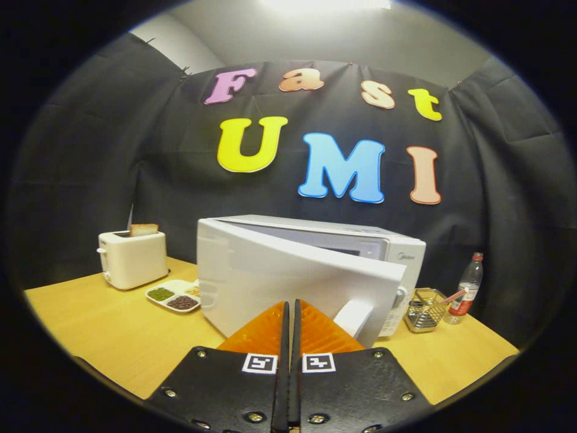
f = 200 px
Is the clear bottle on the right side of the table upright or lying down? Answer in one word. Upright
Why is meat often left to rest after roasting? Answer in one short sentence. Resting helps the meat keep more of its juices when it is cut.
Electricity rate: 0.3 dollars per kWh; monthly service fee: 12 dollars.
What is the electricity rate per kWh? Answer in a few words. 0.3 dollars per kWh
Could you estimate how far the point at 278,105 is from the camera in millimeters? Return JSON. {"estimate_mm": 775}
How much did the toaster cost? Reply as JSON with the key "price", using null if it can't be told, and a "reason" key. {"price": null, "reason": "The photo doesn't show what the toaster cost."}
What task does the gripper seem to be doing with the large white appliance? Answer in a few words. Opening or closing the microwave door
